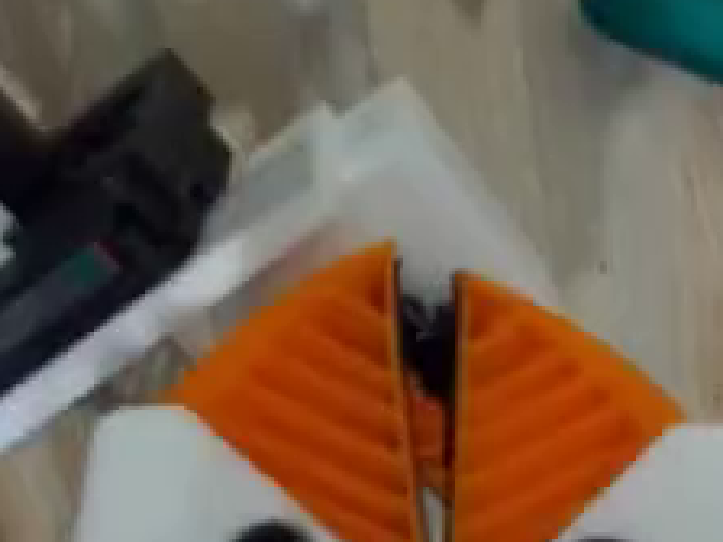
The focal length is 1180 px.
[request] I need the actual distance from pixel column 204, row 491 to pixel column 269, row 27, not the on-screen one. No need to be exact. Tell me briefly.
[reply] It's about 9 in.
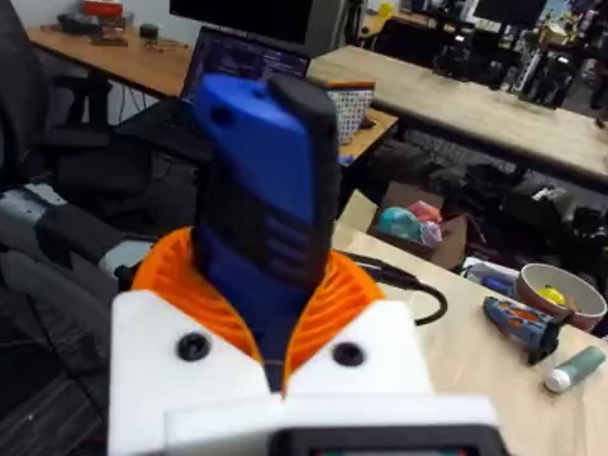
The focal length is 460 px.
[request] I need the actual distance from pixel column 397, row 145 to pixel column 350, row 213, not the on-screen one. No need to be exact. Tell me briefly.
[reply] It's about 78 in.
